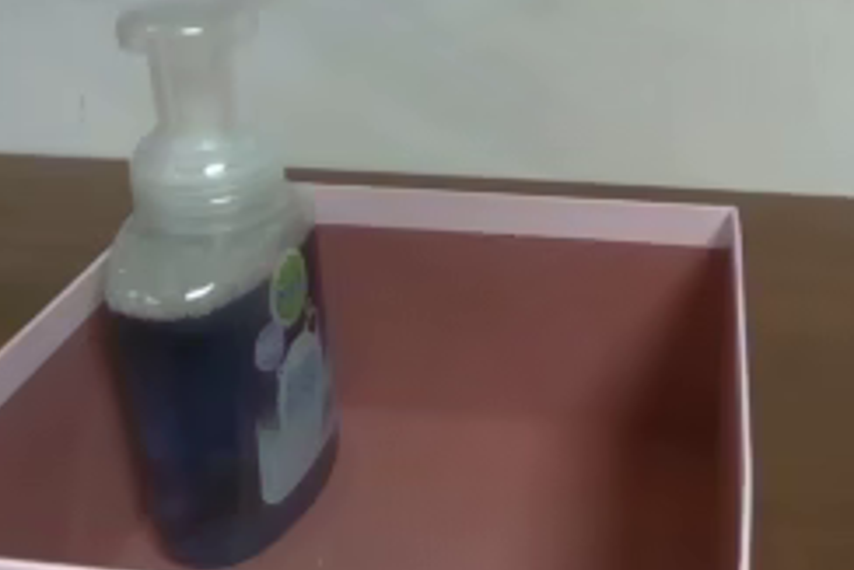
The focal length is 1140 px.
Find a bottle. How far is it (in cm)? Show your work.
Pixel: (211, 267)
Opposite edges: (107, 289), (315, 259)
Span in the image = √((315 − 107)² + (289 − 259)²) = 210 px
Real span ≈ 6.1 cm
Depth = focal length × real span / span in the image = 1140 × 6.1 / 210 = 33.1 cm
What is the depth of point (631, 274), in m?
0.392
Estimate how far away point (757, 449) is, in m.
0.420
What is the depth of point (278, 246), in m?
0.332
